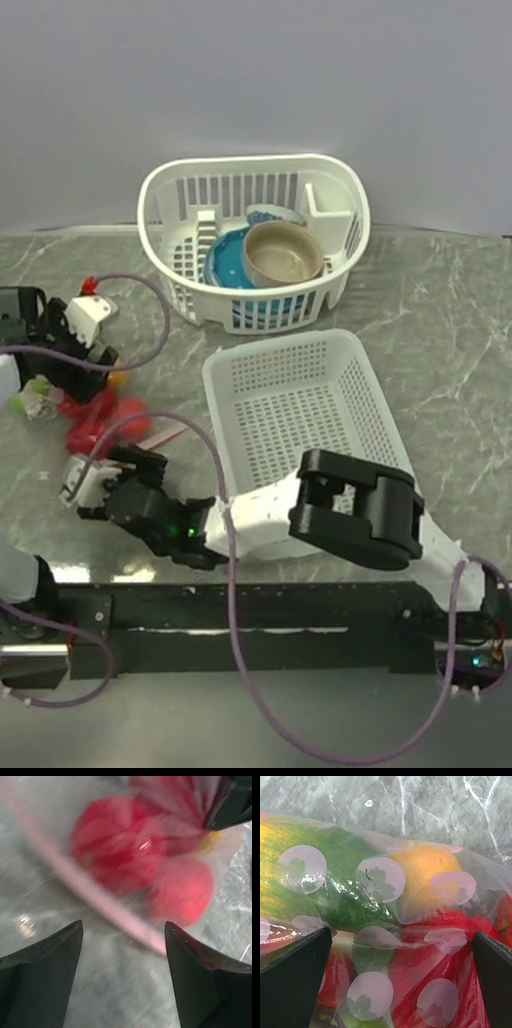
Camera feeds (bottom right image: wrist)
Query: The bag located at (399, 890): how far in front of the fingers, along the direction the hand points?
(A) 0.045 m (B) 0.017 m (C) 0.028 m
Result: (B)
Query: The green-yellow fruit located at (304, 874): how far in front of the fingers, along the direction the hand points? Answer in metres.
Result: 0.018 m
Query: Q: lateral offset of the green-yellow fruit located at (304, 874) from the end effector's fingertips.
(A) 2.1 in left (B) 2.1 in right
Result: (A)
